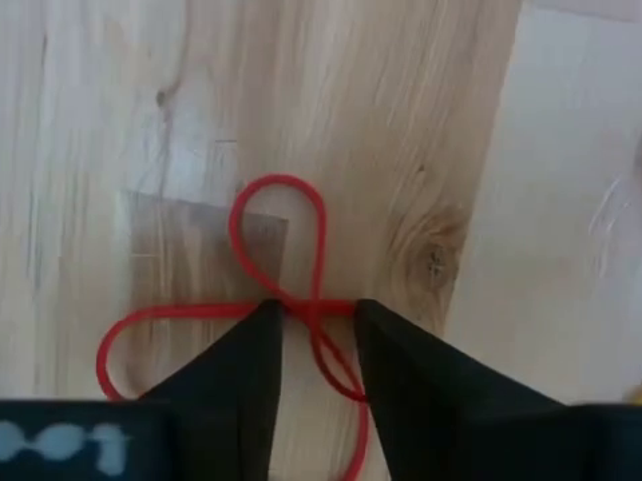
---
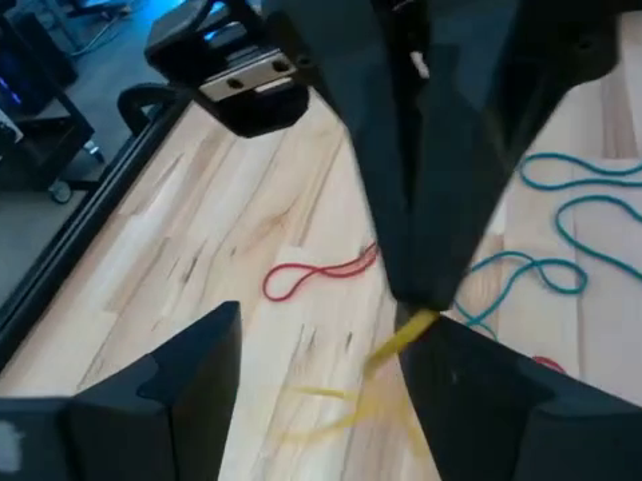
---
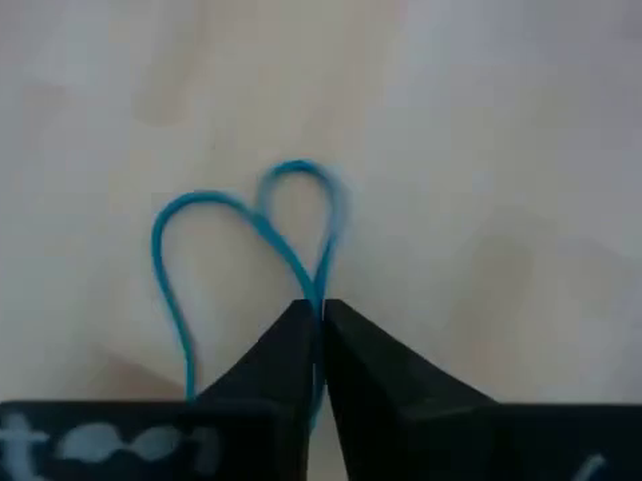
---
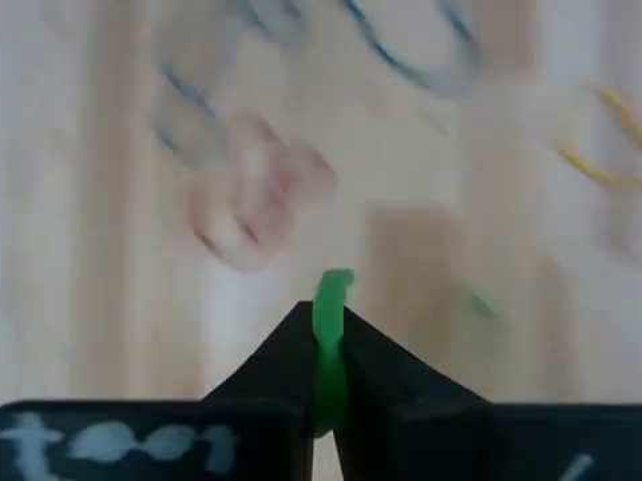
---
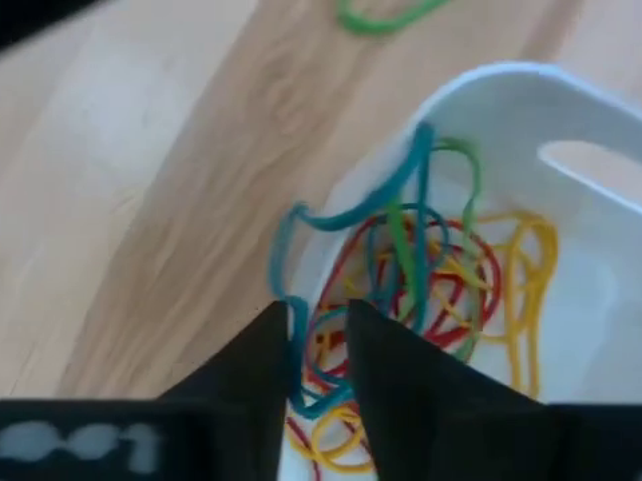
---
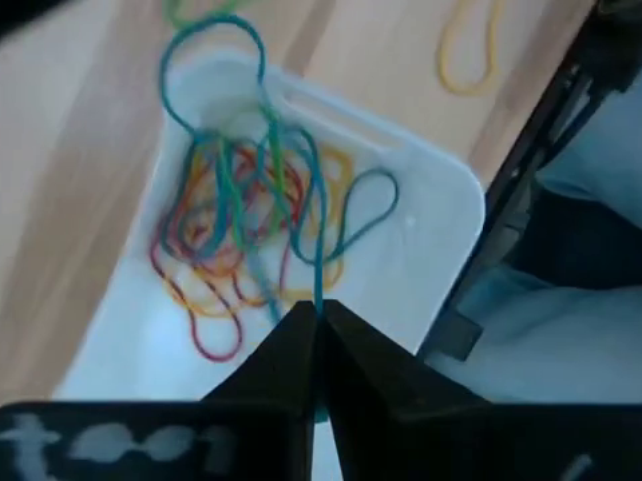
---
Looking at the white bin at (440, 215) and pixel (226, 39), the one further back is the white bin at (440, 215).
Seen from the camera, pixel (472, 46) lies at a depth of 25.6 centimetres.
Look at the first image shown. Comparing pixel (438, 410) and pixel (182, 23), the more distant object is pixel (182, 23).
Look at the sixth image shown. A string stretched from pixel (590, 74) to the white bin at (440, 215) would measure 11.9 centimetres.
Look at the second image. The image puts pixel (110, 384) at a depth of 6.2 centimetres.
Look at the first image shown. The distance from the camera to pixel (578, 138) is 9.9 centimetres.
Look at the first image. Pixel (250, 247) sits 9.9 centimetres from the camera.
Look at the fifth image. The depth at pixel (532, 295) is 17.6 centimetres.
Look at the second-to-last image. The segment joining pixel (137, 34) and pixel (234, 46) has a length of 3.4 centimetres.
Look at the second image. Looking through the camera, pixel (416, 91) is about 10.8 centimetres away.
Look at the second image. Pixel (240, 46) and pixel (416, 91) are 7.0 centimetres apart.
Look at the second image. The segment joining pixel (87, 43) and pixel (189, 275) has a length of 374.7 centimetres.
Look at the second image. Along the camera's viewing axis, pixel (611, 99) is 39.4 centimetres out.
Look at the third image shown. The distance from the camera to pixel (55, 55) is 12.1 centimetres.
